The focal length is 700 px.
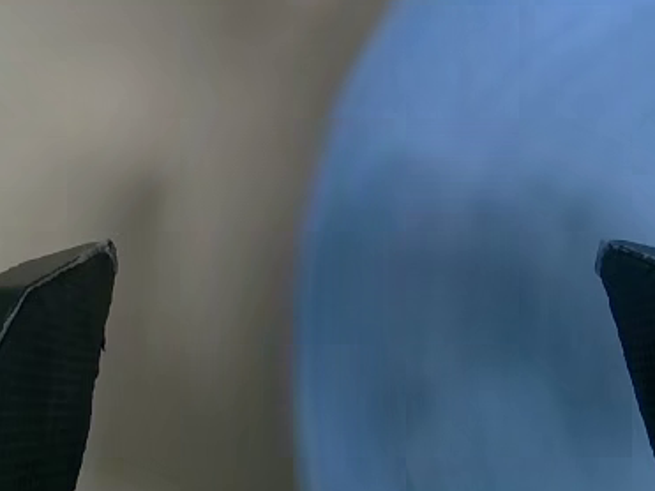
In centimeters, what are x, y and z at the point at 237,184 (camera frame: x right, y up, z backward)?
(-1.6, 1.1, -12.6)

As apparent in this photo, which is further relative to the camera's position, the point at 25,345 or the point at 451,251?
the point at 451,251

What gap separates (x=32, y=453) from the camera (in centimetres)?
7.3

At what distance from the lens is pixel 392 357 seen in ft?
0.350

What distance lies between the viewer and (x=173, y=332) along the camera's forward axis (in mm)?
115

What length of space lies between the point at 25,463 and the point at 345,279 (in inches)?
2.11

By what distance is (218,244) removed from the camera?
0.399ft

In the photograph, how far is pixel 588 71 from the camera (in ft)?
0.408

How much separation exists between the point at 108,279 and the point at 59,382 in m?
0.020

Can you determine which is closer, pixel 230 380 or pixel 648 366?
pixel 648 366

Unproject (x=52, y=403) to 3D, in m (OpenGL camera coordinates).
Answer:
(-0.031, -0.018, -0.078)

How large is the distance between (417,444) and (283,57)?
0.247 feet

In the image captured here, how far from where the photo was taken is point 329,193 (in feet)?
0.380

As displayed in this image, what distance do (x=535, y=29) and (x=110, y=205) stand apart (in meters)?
0.084

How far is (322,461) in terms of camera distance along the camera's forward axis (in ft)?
0.330

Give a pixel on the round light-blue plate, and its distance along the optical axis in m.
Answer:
(574, 221), 0.118 m

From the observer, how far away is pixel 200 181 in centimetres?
12.6

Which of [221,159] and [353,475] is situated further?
[221,159]
